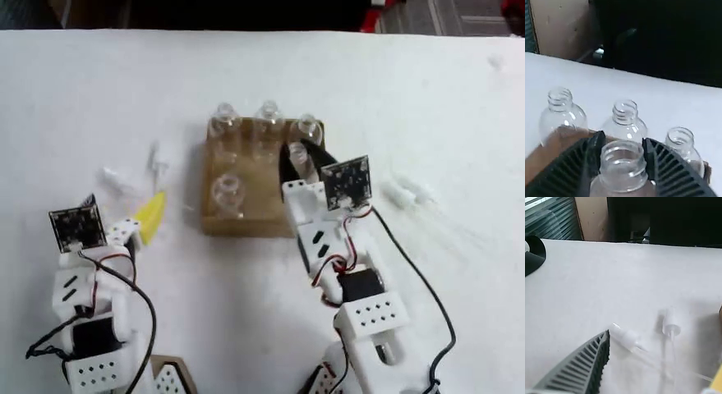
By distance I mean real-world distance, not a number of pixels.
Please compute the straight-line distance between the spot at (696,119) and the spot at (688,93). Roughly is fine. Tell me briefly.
That's roughly 7 centimetres.
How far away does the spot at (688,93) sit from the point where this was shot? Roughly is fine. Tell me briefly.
48 centimetres, roughly.
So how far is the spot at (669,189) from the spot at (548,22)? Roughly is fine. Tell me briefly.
Approximately 117 centimetres.
